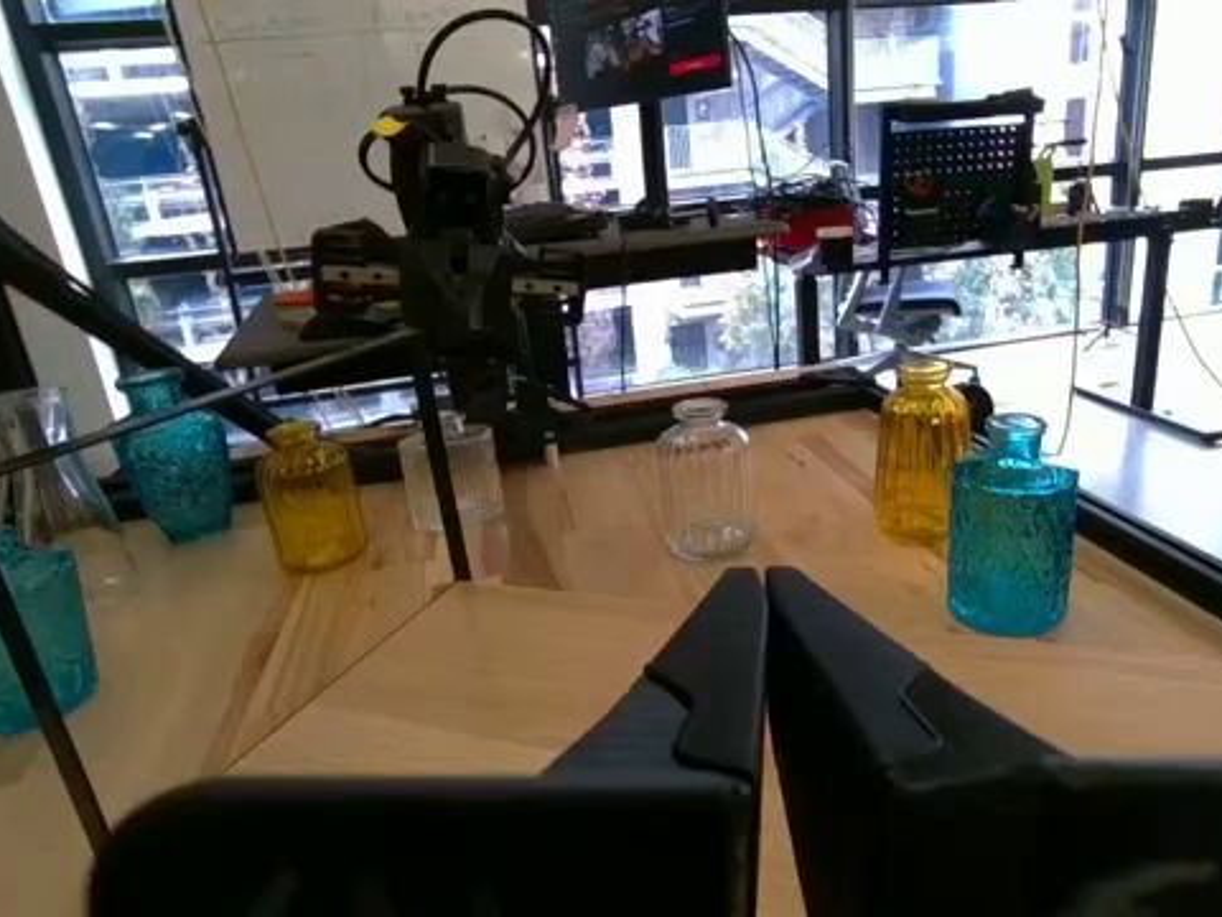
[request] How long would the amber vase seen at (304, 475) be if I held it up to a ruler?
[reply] Around 4.0 inches, longest side.
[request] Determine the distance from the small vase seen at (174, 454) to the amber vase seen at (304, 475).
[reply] About 5.3 inches apart.
